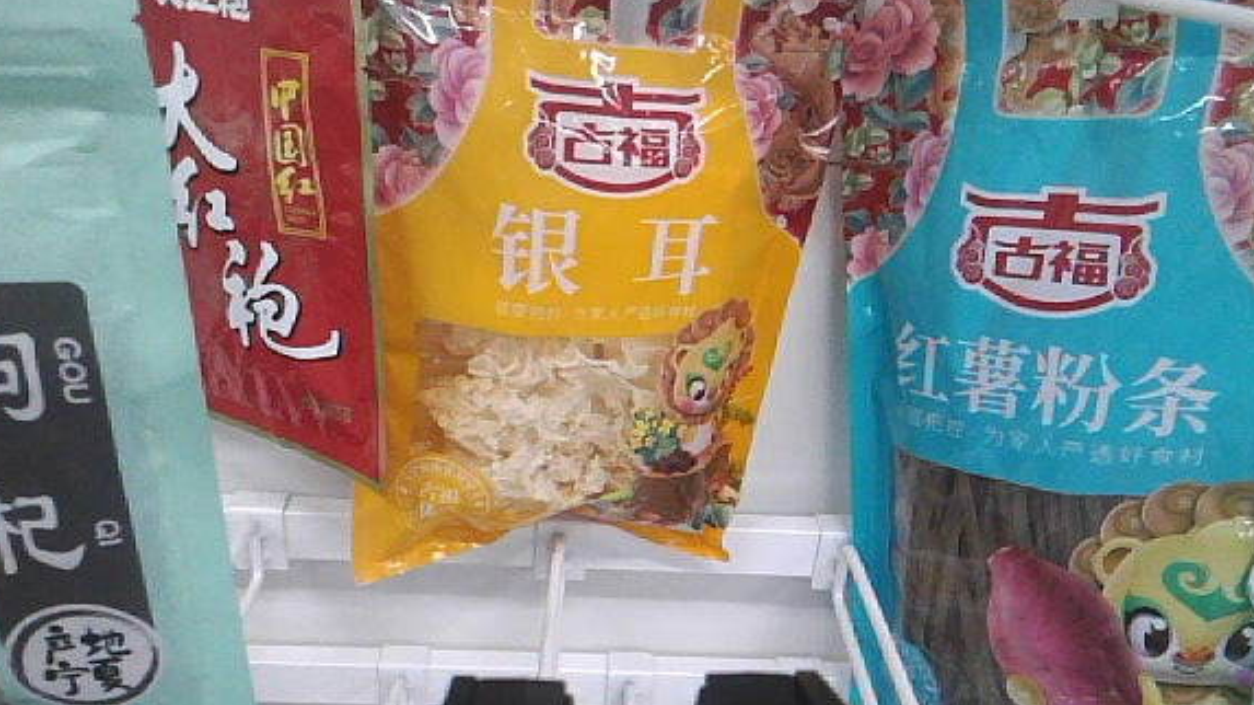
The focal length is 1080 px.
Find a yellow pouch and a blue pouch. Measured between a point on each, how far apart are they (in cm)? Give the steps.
Yellow pouch: at (587, 274), depth ≈ 41.2 cm
Blue pouch: at (1080, 386), depth ≈ 41.4 cm
Difference in the image plane ≈ 19.3 cm
Depth difference = 41.4 − 41.2 = 0.2 cm
Distance = √(difference in the image plane² + depth difference²) = √(19.3² + 0.2²) = 19.3 cm
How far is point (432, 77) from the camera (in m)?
0.376
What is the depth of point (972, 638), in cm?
48.8
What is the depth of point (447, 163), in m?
0.389
